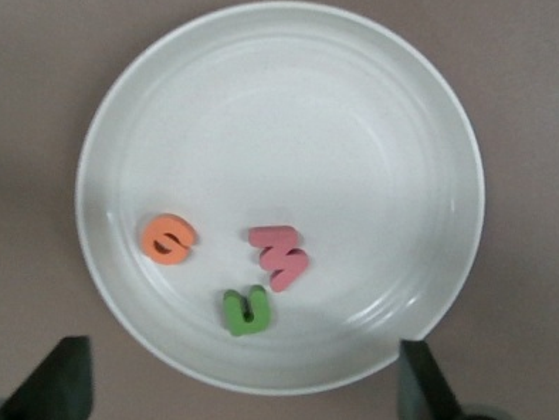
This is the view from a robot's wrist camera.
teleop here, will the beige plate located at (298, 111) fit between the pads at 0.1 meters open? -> no
